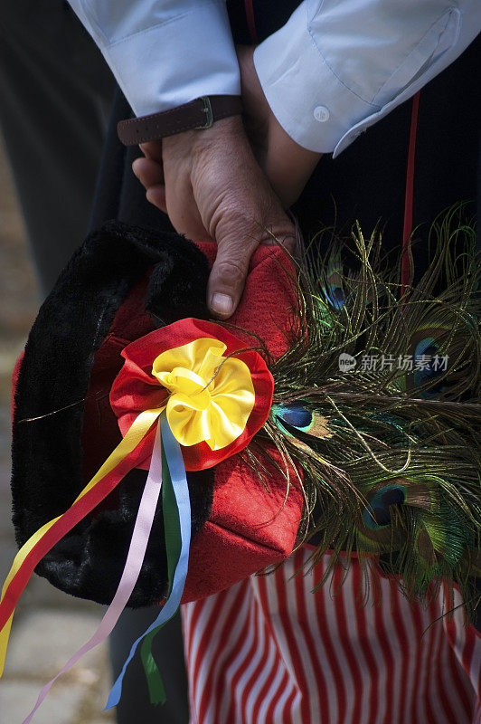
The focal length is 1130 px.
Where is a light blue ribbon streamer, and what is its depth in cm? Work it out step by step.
Location: (183, 554)
Edge pixels: (113, 706), (165, 413)
Apparent size = √((165 − 113)² + (706 − 413)²) = 298 px
Actual size ≈ 17.5 cm
Depth = focal length × actual size ÷ apparent size = 1130 × 17.5 ÷ 298 = 66.4 cm
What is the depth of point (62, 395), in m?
0.683
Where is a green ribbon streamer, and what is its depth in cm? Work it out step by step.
Location: (171, 568)
Edge pixels: (151, 702), (162, 449)
Apparent size = √((162 − 151)² + (702 − 449)²) = 253 px
Actual size ≈ 15.0 cm
Depth = focal length × actual size ÷ apparent size = 1130 × 15.0 ÷ 253 = 67.0 cm
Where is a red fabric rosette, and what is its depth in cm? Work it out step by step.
Location: (155, 395)
Edge pixels: (116, 379), (271, 399)
Apparent size = √((271 − 116)² + (399 − 379)²) = 156 px
Actual size ≈ 9.5 cm
Depth = focal length × actual size ÷ apparent size = 1130 × 9.5 ÷ 156 = 68.8 cm
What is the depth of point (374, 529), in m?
0.759
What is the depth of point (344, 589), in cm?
86.8
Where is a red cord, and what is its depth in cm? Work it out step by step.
Location: (410, 196)
Edge pixels: (402, 294), (419, 91)
Apparent size = √((419 − 402)² + (294 − 91)²) = 204 px
Actual size ≈ 14.3 cm
Depth = focal length × actual size ÷ apparent size = 1130 × 14.3 ÷ 204 = 79.2 cm
